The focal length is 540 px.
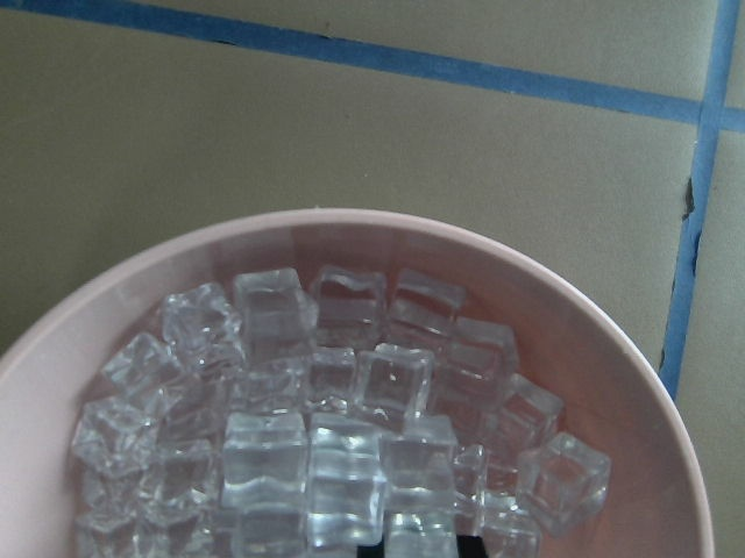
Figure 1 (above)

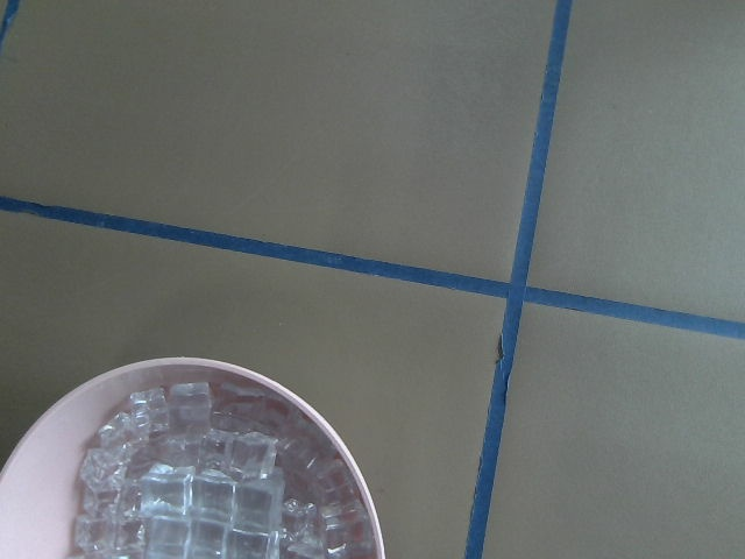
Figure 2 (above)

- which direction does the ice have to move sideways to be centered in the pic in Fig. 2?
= right
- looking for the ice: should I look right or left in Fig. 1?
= right
